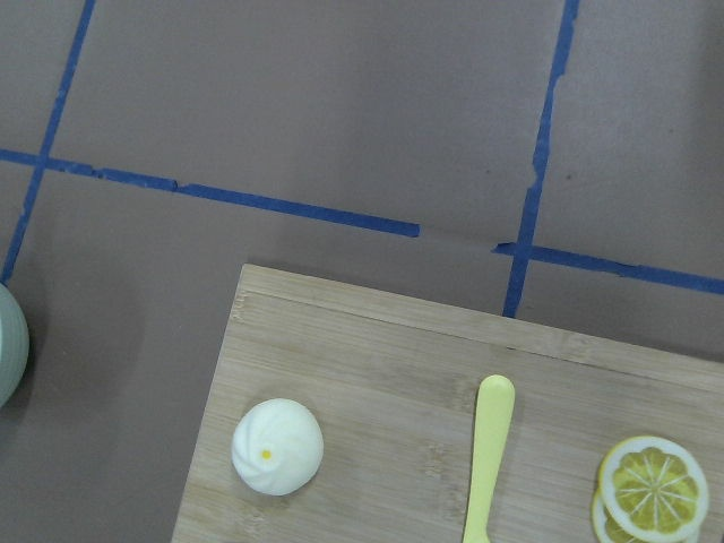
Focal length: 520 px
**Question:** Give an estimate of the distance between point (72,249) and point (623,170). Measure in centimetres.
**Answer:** roughly 42.0 centimetres

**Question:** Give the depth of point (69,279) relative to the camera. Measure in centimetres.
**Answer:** roughly 41.8 centimetres

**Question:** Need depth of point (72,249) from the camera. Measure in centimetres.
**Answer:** roughly 42.2 centimetres

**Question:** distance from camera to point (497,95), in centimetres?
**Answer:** roughly 37.9 centimetres

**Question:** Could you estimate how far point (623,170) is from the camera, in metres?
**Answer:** roughly 0.355 metres

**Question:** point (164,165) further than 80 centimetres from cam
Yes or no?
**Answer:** no

